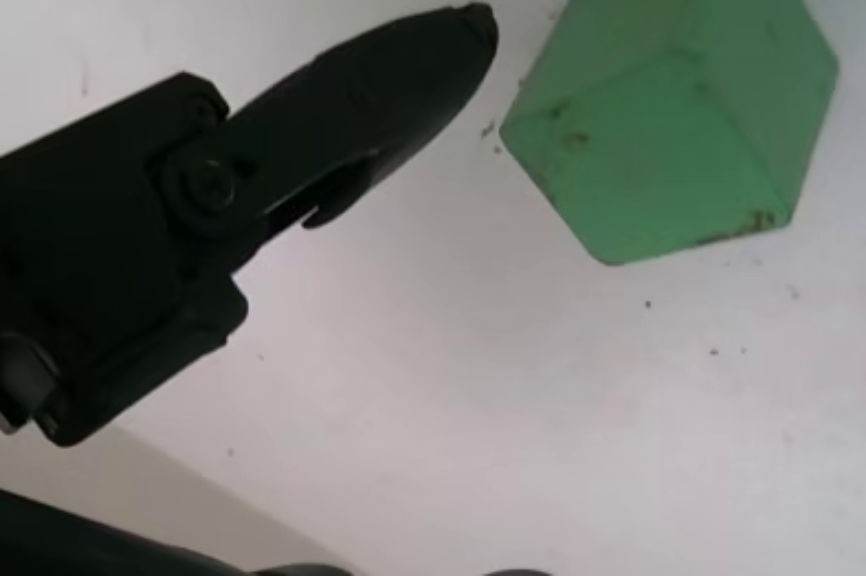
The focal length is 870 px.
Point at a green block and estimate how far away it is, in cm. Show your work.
Location: (667, 115)
Opposite edges: (541, 186), (818, 33)
Size in the image = √((818 − 541)² + (186 − 33)²) = 316 px
Actual size ≈ 6.7 cm
Distance = focal length × actual size / size in the image = 870 × 6.7 / 316 = 18.4 cm
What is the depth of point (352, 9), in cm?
25.0
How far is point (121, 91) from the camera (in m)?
0.336
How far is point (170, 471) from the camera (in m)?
0.747
